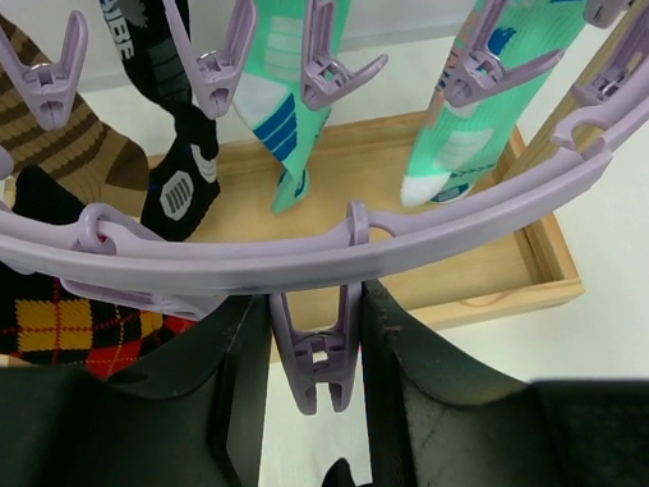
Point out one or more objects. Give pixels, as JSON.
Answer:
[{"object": "ring", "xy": [277, 251]}]

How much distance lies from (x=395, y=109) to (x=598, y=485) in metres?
0.631

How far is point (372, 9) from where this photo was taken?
644 mm

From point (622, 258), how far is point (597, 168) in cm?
51.7

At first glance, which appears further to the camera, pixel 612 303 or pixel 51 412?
pixel 612 303

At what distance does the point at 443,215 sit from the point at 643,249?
1.840ft

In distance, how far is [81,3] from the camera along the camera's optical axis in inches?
21.22

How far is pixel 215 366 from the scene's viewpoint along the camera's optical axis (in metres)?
0.080

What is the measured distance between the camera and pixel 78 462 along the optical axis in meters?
0.035

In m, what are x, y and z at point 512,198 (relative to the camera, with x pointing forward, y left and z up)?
(0.114, -0.043, 0.010)

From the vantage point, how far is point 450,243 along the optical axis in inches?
4.46

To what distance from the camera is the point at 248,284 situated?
0.113 meters

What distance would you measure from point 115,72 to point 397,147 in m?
0.384

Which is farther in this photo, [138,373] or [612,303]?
[612,303]

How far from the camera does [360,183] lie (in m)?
0.584

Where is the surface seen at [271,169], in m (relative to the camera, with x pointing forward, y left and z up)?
(0.588, 0.063, 0.088)

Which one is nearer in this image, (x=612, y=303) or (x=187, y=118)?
(x=187, y=118)

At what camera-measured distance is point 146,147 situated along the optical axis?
1.973ft
